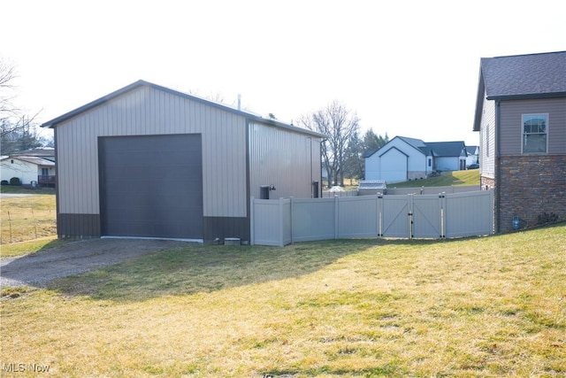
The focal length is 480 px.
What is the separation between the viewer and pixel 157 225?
16516 millimetres

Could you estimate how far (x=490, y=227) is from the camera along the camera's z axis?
1530 cm

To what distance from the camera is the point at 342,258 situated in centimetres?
1173

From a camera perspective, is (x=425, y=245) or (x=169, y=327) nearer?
(x=169, y=327)

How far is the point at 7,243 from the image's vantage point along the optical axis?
820 inches

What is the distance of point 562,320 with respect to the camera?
556 cm

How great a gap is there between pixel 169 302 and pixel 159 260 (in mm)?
4615

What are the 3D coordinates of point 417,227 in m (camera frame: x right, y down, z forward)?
(4.30, 1.24, 15.45)

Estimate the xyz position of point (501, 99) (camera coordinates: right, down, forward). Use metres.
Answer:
(7.40, -3.02, 16.38)

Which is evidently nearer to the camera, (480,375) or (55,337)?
(480,375)

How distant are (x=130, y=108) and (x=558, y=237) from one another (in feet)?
43.7

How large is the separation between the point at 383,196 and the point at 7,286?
35.4 feet

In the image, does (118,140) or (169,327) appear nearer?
(169,327)

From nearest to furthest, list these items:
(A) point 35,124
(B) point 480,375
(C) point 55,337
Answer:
1. (B) point 480,375
2. (C) point 55,337
3. (A) point 35,124

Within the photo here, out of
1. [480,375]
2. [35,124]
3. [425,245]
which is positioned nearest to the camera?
[480,375]

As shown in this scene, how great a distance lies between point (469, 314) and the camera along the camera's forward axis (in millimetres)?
6098

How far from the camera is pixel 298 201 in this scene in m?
15.6

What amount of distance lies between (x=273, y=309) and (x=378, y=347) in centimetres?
228

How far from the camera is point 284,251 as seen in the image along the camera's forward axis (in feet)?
44.9

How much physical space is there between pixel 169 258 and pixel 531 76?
13957 millimetres

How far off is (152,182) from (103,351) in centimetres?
1110

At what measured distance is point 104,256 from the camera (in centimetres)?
1362

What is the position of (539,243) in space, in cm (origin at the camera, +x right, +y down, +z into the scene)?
(570, 120, 1078)
